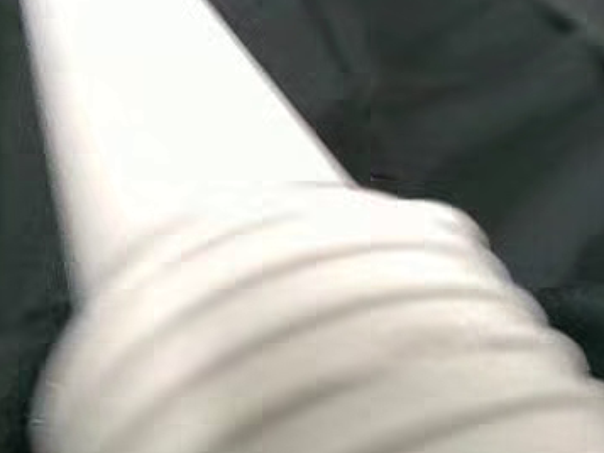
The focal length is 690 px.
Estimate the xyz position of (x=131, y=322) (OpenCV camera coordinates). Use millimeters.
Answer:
(-15, 9, 60)

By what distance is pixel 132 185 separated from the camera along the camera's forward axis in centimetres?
7.5

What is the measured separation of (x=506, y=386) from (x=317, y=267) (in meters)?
0.02

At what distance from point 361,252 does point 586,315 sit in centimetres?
3.1

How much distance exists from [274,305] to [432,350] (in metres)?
0.01

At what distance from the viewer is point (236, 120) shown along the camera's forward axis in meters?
0.09

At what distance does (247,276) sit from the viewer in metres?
0.06

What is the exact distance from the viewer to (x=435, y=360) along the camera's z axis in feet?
0.18

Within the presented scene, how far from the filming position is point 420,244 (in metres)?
0.07

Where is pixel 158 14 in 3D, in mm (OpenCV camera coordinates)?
(-23, -34, 110)

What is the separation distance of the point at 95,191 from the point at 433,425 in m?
0.05

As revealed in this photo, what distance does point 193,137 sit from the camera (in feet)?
0.27

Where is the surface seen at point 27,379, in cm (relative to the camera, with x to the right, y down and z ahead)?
(-2.7, 1.5, 6.6)

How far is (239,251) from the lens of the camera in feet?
0.20

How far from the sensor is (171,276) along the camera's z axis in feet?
0.20

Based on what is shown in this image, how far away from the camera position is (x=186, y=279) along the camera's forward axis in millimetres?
59
